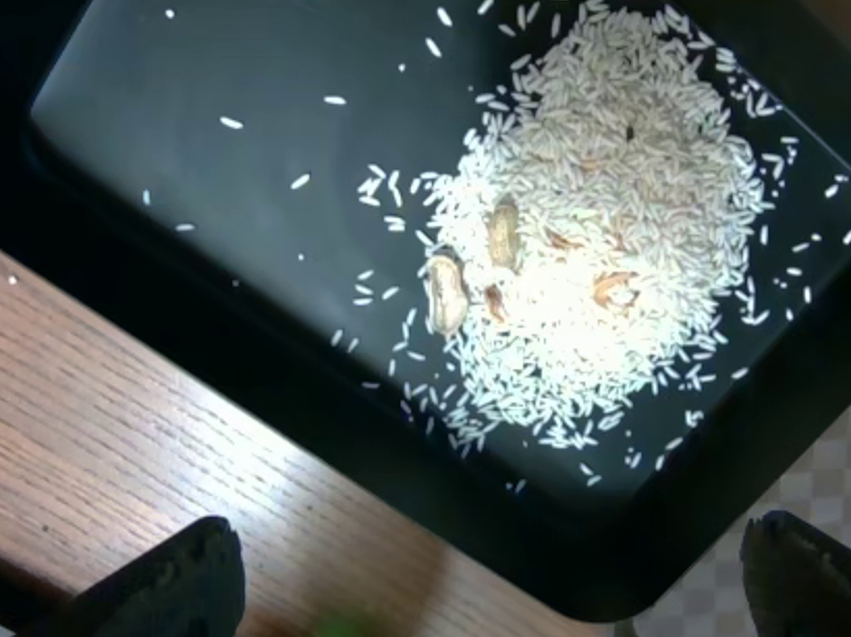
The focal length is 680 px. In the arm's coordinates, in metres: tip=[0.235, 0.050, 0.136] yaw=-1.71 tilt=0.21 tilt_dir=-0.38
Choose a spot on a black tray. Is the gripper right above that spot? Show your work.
Black tray: at (38, 133)
Going straight down, the gripper lands at: (465, 304)
Error right in the picture ≈ -0.138 m
Error up in the picture ≈ 0.056 m
Picture right, in the arm's axes = (cos(yaw), sin(yaw)) = (cos(-1.71), sin(-1.71)) = (-0.139, -0.990)
Picture up, in the arm's axes = (-sin(yaw), cos(yaw)) = (0.990, -0.139)
Move = error right * picture right + error up * picture up = -0.138 * (-0.139, -0.990) + 0.056 * (0.990, -0.139) = (0.075, 0.129) m
Target = tip + move = (0.235, 0.050) + (0.075, 0.129) = (0.310, 0.179) m
Length of the move = sqrt(0.075^2 + 0.129^2) = 0.149 m
Lined up (within 0.02 m)? 0.149 >= 0.02, so no
